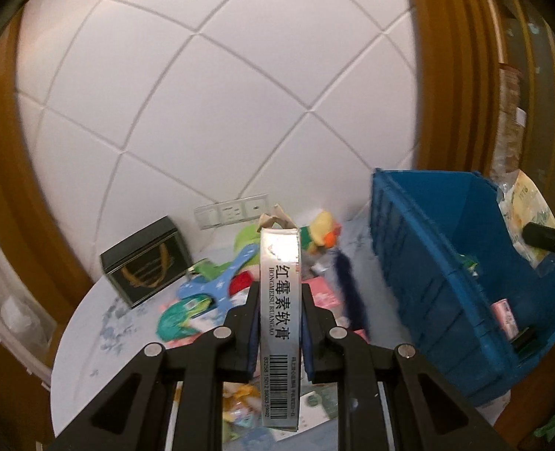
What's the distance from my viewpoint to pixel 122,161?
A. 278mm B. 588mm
B
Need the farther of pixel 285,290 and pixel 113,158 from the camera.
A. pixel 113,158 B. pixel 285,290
A
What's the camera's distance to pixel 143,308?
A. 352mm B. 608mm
B
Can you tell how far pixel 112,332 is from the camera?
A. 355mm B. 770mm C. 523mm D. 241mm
C
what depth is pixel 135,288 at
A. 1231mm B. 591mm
B
